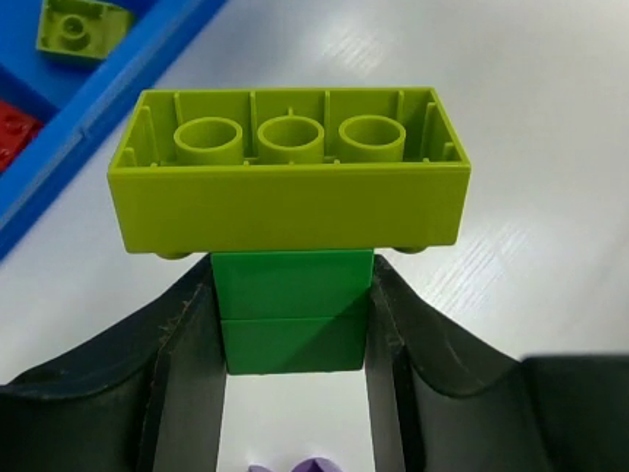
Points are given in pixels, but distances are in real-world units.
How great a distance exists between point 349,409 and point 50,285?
0.607ft

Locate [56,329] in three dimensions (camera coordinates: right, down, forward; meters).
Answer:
(-0.139, 0.050, 0.312)

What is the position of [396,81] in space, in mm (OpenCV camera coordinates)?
(54, -103, 372)

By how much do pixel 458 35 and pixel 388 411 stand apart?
347 millimetres

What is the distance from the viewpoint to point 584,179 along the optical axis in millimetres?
406

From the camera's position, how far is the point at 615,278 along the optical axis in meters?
0.407

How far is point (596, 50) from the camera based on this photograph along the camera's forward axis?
0.417 m

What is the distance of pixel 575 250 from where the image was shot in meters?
0.400

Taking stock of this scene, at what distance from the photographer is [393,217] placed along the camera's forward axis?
0.344ft

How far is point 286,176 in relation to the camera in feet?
0.324

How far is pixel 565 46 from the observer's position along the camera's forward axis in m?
0.410

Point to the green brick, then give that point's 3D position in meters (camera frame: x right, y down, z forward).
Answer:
[292,284], at (-0.004, 0.010, 0.119)

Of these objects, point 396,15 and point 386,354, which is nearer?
point 386,354

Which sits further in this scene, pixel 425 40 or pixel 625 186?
pixel 625 186

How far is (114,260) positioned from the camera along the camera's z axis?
0.321m

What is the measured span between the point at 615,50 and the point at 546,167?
4.57 inches

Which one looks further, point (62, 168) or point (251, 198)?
point (62, 168)

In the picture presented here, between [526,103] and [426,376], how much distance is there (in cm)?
37.0
